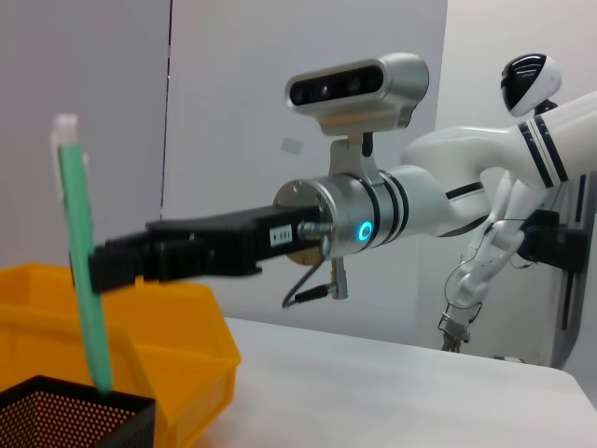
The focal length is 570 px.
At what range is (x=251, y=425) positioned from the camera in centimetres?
50.5

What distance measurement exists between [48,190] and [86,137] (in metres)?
0.090

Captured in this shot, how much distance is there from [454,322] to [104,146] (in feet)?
4.946

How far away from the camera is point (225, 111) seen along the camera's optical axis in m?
0.842

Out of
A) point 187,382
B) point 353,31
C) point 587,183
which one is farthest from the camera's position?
point 587,183

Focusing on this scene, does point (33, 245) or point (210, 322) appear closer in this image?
point (210, 322)

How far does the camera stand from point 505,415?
22.52 inches

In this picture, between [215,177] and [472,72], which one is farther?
[472,72]

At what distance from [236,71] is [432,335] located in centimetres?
189.2

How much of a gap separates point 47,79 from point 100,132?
109mm

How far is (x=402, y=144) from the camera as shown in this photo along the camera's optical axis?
79.9 cm

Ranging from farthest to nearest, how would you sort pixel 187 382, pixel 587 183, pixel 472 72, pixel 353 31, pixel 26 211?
1. pixel 472 72
2. pixel 587 183
3. pixel 353 31
4. pixel 26 211
5. pixel 187 382

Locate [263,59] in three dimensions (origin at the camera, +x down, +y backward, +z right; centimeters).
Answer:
(-24.2, -82.3, -4.2)

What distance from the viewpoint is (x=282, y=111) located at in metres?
0.825

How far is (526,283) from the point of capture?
236.2 centimetres

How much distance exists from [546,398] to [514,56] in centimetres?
202.2

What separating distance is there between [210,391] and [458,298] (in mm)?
1586

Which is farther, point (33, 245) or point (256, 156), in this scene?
point (256, 156)

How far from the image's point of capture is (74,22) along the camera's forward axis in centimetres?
64.2

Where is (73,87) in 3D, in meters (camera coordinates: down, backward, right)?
(-0.158, -0.651, -0.249)

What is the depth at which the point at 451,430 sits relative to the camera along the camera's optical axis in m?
0.527

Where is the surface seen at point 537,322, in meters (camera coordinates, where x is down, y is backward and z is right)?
(0.394, -2.356, 1.007)

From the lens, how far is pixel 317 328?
84.8 centimetres
